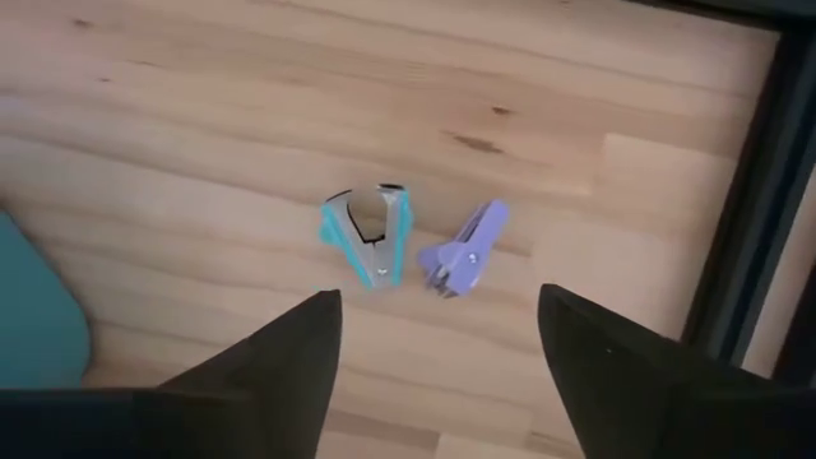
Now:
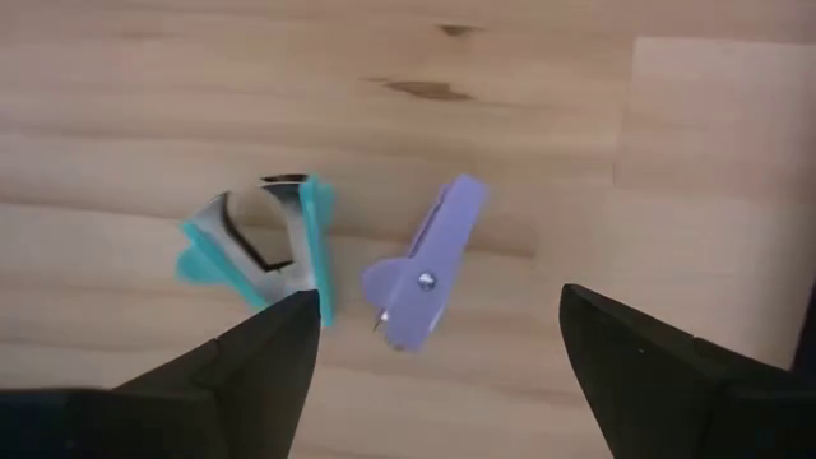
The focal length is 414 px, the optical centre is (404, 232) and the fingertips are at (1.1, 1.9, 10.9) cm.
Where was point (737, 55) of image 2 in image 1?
[667, 153]
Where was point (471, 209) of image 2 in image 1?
[501, 220]
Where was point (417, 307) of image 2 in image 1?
[466, 273]
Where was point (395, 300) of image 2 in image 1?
[455, 266]
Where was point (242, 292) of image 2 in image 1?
[349, 255]
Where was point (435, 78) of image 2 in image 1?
[484, 137]
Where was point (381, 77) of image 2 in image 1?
[451, 131]
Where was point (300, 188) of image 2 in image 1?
[400, 194]
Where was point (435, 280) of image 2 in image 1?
[477, 258]
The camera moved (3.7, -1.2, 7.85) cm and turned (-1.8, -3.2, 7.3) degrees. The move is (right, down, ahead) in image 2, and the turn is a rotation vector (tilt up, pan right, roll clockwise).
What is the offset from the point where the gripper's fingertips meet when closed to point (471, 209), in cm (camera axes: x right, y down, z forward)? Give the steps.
Match in image 1: (501, 220)
Lens distortion: small
Without the rotation = (501, 220) rotated by (1.8, 3.2, -7.3) degrees = (523, 193)
Parallax in x = 523 - 471 = 52 px
Pixels from centre = 523 - 404 = 119 px
Depth = (focal length · move right - pixels from centre · move ahead) / parallax = (414 · 3.7 - 119 · 7.85) / 52 = (1531.8 - 934.15) / 52 = 597.65 / 52 = 11.5 cm
Right of the camera = (x - centre x) · depth / focal length = (471 - 404) · 11.5 / 414 = 1.9 cm
Down from the camera = (y - centre y) · depth / focal length = (209 - 232) · 11.5 / 414 = -0.6 cm
Offset = (right, down, depth) - fingertips = (1.9, -0.6, 11.5) - (1.1, 1.9, 10.9) = (0.8, -2.5, 0.6) cm
Would the fingertips close on that exact spot? no
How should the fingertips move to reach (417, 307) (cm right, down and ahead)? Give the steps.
Match in image 1: (466, 273)
Lens distortion: small
Without the rotation = (466, 273) rotated by (1.8, 3.2, -7.3) degrees = (494, 251)
Parallax in x = 494 - 417 = 77 px
Pixels from centre = 494 - 404 = 90 px
Depth = (focal length · move right - pixels from centre · move ahead) / parallax = (414 · 3.7 - 90 · 7.85) / 77 = (1531.8 - 706.5) / 77 = 825.3 / 77 = 10.7 cm
Right of the camera = (x - centre x) · depth / focal length = (417 - 404) · 10.7 / 414 = 0.3 cm
Down from the camera = (y - centre y) · depth / focal length = (307 - 232) · 10.7 / 414 = 1.9 cm
Offset = (right, down, depth) - fingertips = (0.3, 1.9, 10.7) - (1.1, 1.9, 10.9) = (-0.8, 0.0, -0.2) cm
Would the fingertips close on that exact spot? yes
